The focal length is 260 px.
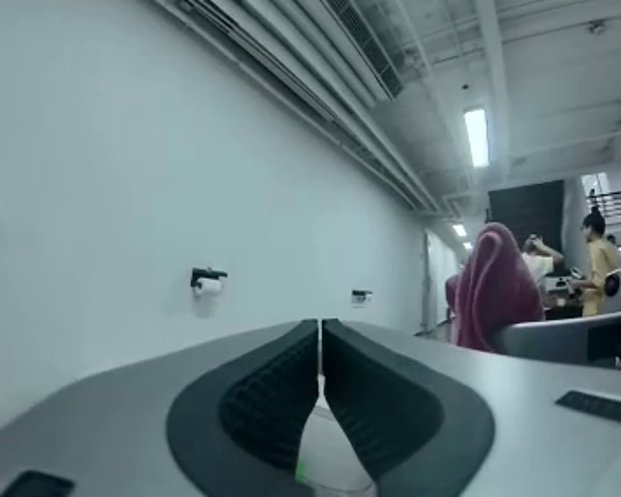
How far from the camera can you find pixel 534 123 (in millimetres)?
2171

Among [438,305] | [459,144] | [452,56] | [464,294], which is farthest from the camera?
[438,305]

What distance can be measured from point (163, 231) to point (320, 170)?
1.51m

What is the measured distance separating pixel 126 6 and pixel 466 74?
260.8 centimetres

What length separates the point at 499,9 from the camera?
3.685 ft

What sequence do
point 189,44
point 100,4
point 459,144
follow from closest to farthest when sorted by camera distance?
point 100,4 < point 189,44 < point 459,144

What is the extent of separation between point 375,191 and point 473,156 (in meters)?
1.25

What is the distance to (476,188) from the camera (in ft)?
11.89

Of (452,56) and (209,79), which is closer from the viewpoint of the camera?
(209,79)

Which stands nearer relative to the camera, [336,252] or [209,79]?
[209,79]

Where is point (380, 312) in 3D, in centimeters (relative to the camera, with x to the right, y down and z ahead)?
(83.7, 79.1, 319.6)

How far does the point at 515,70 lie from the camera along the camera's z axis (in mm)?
1602

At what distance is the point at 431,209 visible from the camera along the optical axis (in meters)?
4.30

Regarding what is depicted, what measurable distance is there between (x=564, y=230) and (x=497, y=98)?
3487mm

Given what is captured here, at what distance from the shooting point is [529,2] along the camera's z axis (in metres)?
0.99

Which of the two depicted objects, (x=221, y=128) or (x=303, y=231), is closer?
(x=221, y=128)

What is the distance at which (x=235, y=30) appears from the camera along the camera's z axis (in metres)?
1.33

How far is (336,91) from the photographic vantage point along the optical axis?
70.18 inches

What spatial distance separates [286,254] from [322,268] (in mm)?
466

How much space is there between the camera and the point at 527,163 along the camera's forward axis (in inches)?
116.47

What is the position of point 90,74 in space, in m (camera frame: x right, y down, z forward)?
(-1.072, -0.765, 0.870)

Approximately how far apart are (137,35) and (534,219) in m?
5.46

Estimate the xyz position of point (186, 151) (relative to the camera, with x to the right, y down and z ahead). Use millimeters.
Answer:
(-698, -517, 1327)
